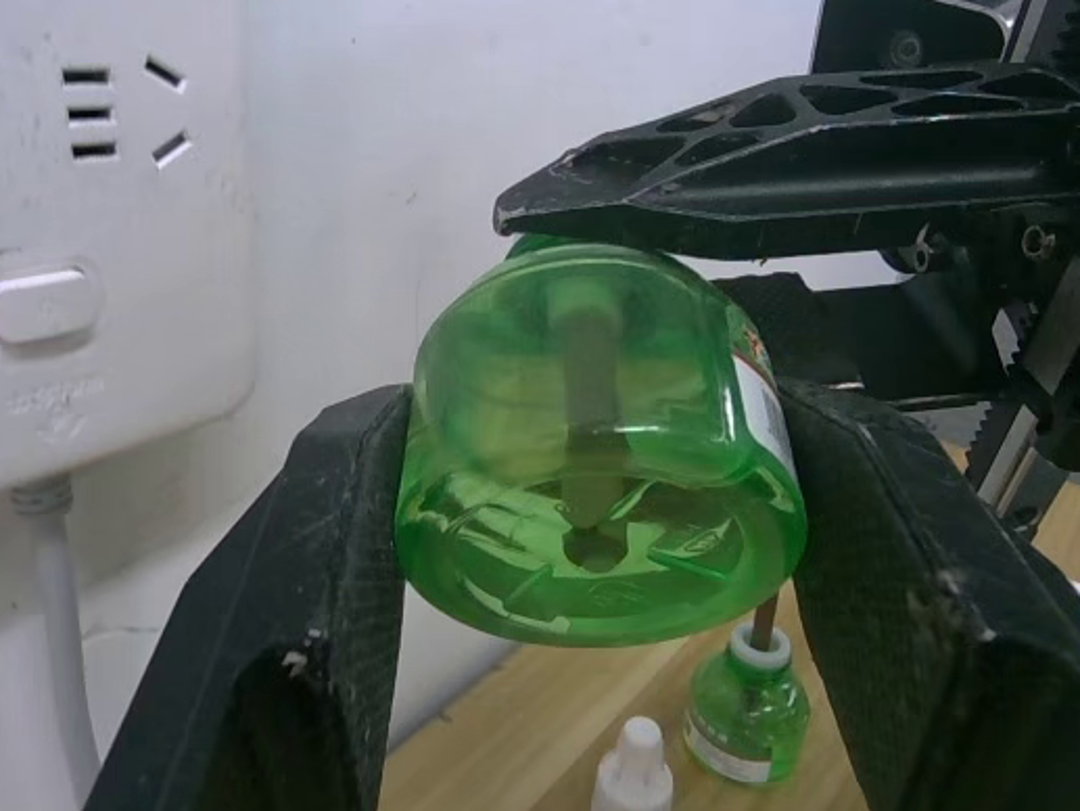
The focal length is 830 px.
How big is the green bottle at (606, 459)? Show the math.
Actual size ≈ 4.5 cm
Endpoints: (592, 645), (622, 249)
Size in pixels = √((622 − 592)² + (645 − 249)²) = 397 px
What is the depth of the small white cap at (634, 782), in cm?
27.7
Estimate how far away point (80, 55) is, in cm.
13.8
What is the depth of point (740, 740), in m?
0.297
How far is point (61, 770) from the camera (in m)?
0.208
